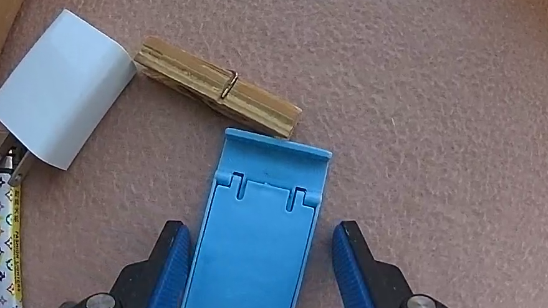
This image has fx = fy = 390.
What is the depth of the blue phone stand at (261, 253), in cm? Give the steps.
Real span ≈ 3.5 cm
Edge pixels: (198, 237), (305, 265)
Span in pixels = √((305 - 198)² + (265 - 237)²) = 111 px
Depth = focal length · real span / span in pixels = 390 · 3.5 / 111 = 12.3 cm
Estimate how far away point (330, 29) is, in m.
0.142
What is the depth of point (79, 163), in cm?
12.9
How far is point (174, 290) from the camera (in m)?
0.095
